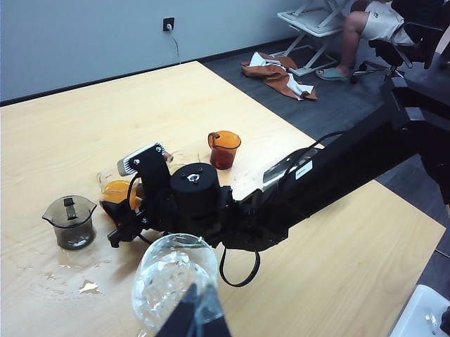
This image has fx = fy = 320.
Query: After going 45 cm forward, am I still short of the emptied measuring cup at column 69, row 213?
a. Yes
b. No
Result: b
Query: In the photo, does the emptied measuring cup at column 69, row 213 appear to the left of the hand?
a. Yes
b. No
Result: a
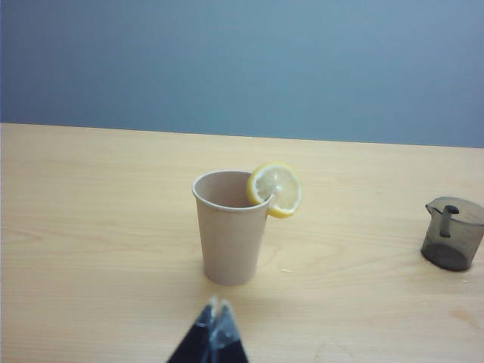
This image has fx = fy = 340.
Query: After going 9 cm forward, am I still short of the emptied measuring cup?
a. No
b. Yes
Result: b
Query: In the photo, does the emptied measuring cup appear to the left of the hand?
a. No
b. Yes
Result: a
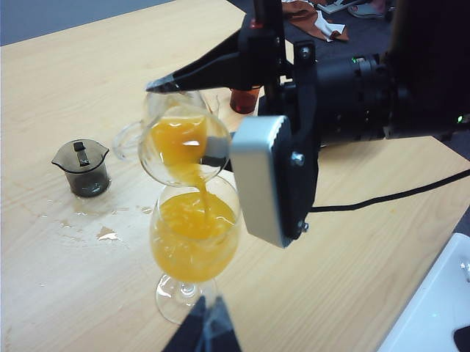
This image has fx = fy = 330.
Query: After going 20 cm forward, am I still short of the emptied measuring cup?
a. No
b. Yes
Result: b
Query: In the photo, does the emptied measuring cup appear to the left of the hand?
a. No
b. Yes
Result: b
